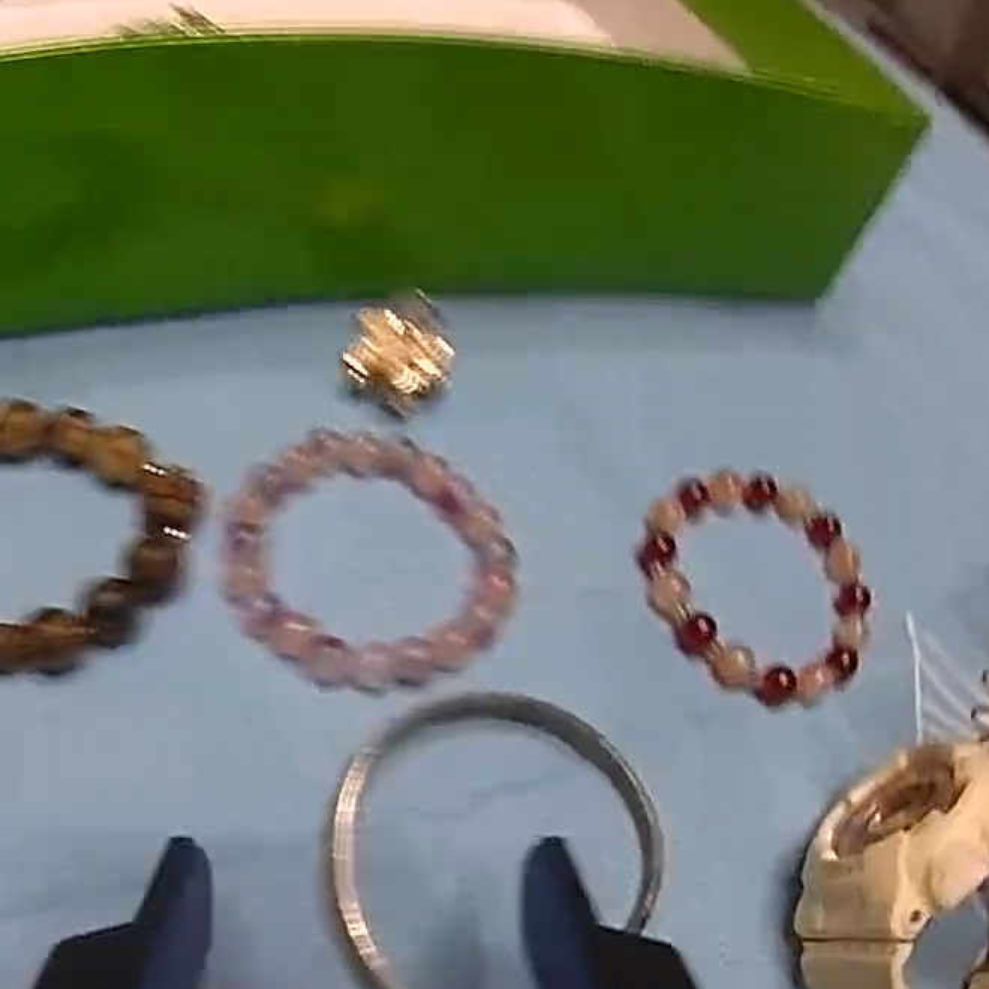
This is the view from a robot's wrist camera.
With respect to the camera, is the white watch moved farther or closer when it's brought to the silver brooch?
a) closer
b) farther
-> b
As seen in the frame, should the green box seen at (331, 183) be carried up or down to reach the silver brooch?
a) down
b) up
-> a
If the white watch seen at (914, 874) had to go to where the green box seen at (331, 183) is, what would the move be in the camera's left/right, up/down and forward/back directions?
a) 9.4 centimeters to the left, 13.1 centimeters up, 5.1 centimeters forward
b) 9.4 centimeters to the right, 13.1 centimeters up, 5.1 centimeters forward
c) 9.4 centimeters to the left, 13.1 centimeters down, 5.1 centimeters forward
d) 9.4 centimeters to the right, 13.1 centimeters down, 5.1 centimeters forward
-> a
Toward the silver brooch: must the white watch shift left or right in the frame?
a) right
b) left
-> b
